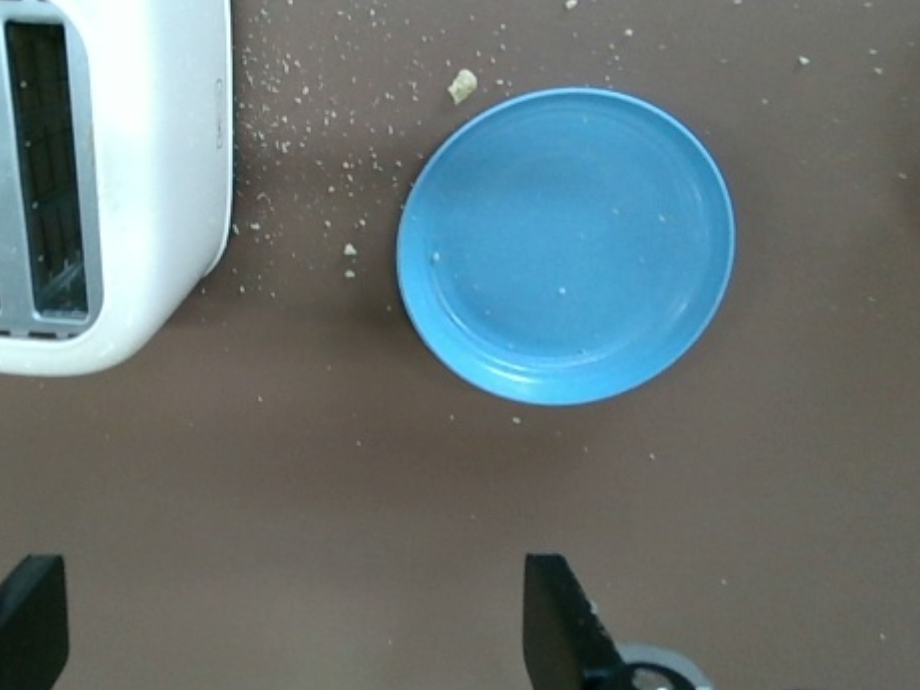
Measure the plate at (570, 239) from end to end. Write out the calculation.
Actual span ~ 19.7 cm
Edge pixels: (397, 246), (734, 246)
Apparent span = 734 - 397 = 337 px
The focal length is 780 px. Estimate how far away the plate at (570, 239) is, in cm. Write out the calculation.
Distance from the camera = focal length * actual span / apparent span = 780 * 19.7 / 337 = 45.6 cm
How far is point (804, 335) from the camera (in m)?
0.49
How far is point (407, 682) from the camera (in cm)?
61.4
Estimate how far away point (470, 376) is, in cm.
49.2
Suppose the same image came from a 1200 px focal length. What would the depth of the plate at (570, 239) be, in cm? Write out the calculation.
Distance from the camera = focal length * actual span / apparent span = 1200 * 19.7 / 337 = 70.1 cm
